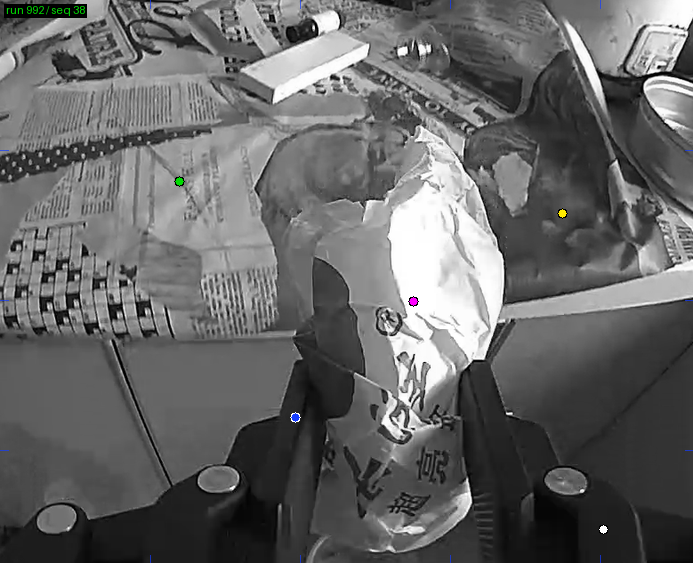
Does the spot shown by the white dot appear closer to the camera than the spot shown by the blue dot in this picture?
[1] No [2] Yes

2

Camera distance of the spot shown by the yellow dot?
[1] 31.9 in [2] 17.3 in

2

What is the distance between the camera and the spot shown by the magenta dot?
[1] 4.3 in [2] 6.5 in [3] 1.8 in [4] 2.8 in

1

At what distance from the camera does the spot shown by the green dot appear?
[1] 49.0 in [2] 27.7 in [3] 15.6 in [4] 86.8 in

3

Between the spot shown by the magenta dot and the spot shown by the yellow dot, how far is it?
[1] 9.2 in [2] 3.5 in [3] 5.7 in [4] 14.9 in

4

